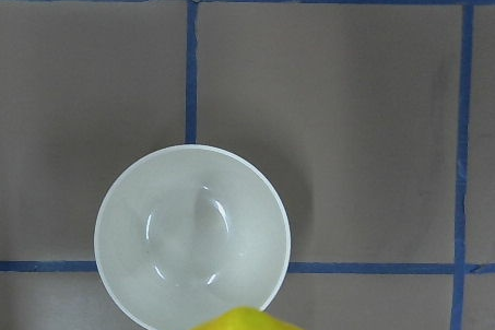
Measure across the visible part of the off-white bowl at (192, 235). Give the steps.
Actual size ~ 14.9 cm
Edges: (97, 266), (282, 206)
Size in pixels = sqrt((282 - 97)**2 + (266 - 206)**2) = 194 px
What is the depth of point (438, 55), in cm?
44.6
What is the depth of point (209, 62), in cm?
44.8
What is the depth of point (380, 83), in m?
0.45
